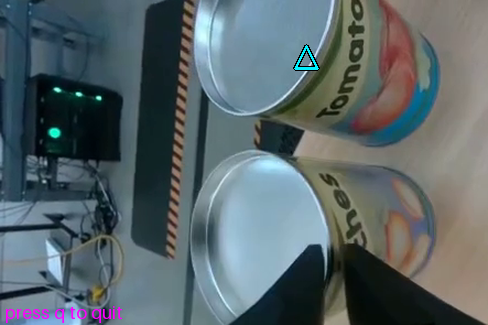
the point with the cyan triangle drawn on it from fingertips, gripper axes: left: 1 cm; up: 6 cm; forward: 3 cm
